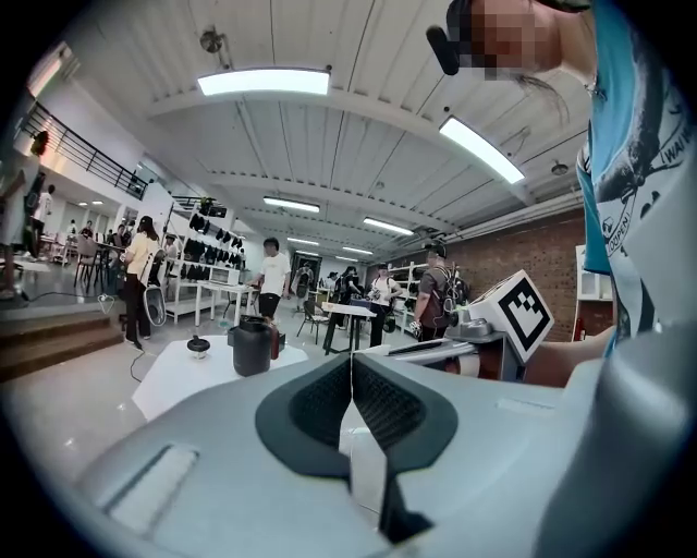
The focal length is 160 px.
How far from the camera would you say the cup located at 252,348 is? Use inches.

17.8 inches

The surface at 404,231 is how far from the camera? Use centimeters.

352.7 centimeters

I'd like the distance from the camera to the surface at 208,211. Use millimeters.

5435 millimeters

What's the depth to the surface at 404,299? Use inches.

176.2 inches

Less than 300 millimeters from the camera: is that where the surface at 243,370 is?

no

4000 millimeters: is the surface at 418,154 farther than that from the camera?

no

